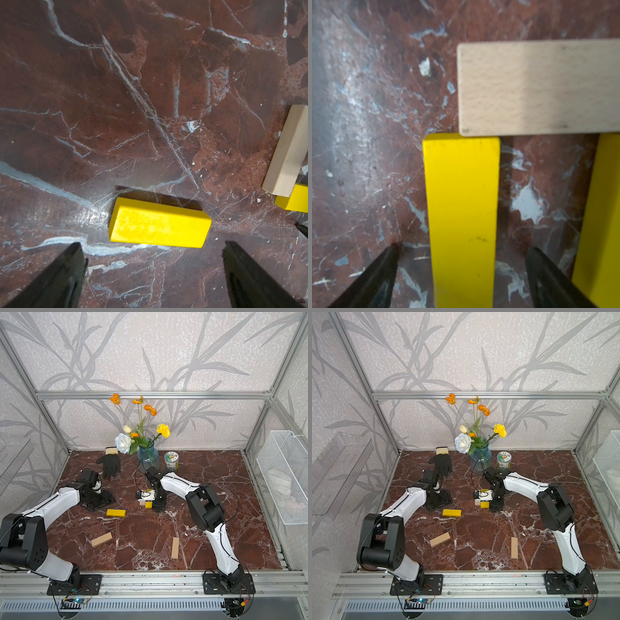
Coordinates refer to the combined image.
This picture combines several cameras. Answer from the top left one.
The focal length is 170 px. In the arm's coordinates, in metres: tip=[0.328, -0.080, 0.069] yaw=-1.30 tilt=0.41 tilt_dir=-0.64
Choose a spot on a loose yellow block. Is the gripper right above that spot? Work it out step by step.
Loose yellow block: pixel (159, 224)
Where the gripper would land: (135, 209)
Gap right in the picture ≈ 0.020 m
Gap up in the picture ≈ -0.016 m
Picture right, in the arm's axes = (cos(yaw), sin(yaw)) = (cos(-1.30), sin(-1.30)) = (0.267, -0.964)
Picture up, in the arm's axes = (-sin(yaw), cos(yaw)) = (0.964, 0.267)
Move = gap right * picture right + gap up * picture up = 0.020 * (0.267, -0.964) + (-0.016) * (0.964, 0.267) = (-0.010, -0.024) m
Target = tip + move = (0.328, -0.080) + (-0.010, -0.024) = (0.318, -0.104) m
Distance to move = sqrt((-0.010)^2 + (-0.024)^2) = 0.026 m
Lined up (within 0.02 m)? 0.026 >= 0.02, so no
